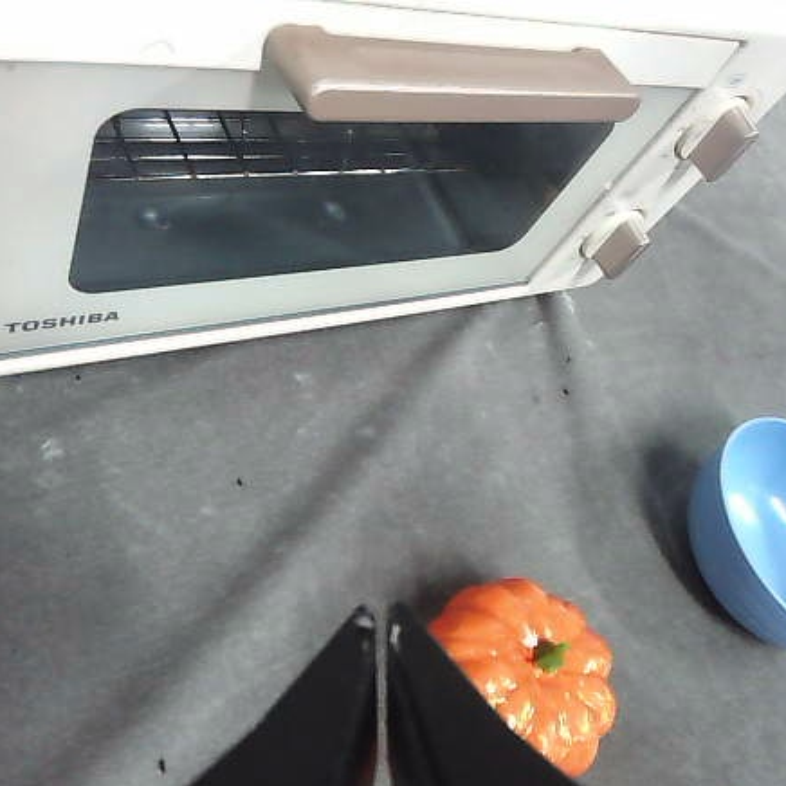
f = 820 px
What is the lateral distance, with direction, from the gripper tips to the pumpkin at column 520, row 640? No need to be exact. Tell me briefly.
Estimate: 2 inches to the right.
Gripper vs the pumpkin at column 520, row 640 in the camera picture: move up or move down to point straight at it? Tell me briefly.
Down from the camera's view.
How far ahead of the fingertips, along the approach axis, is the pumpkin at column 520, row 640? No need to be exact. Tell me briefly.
7 inches in the pointing direction.
